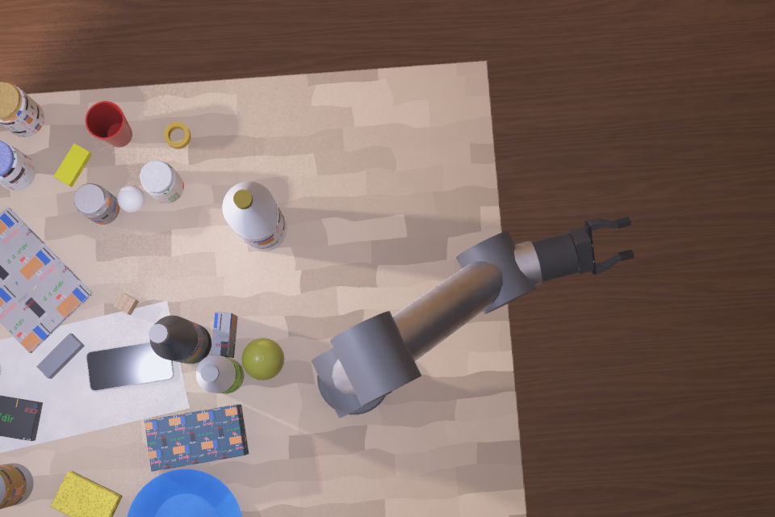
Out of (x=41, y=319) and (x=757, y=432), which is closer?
(x=41, y=319)

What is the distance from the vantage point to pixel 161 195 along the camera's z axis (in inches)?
79.82

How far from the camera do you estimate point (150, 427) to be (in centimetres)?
199.5

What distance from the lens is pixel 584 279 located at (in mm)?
2859

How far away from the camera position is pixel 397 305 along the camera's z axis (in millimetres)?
2088

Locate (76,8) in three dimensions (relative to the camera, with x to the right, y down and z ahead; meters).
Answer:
(-0.824, -0.661, 2.955)

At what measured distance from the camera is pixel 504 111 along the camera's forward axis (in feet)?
9.568

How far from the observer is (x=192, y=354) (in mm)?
1935

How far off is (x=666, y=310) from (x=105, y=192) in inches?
58.86

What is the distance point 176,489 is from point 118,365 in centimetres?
25.3

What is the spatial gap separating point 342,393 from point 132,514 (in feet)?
1.553

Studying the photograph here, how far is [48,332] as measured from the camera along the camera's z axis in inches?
81.40

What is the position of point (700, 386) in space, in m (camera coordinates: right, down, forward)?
(0.791, 0.323, 2.823)

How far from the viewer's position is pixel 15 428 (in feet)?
6.667

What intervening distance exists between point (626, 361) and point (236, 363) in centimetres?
120.4

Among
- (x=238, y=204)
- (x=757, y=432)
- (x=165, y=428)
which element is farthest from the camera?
(x=757, y=432)

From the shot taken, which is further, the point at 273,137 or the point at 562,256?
the point at 273,137

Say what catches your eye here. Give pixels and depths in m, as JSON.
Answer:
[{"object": "bottle", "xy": [219, 374], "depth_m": 1.899}]
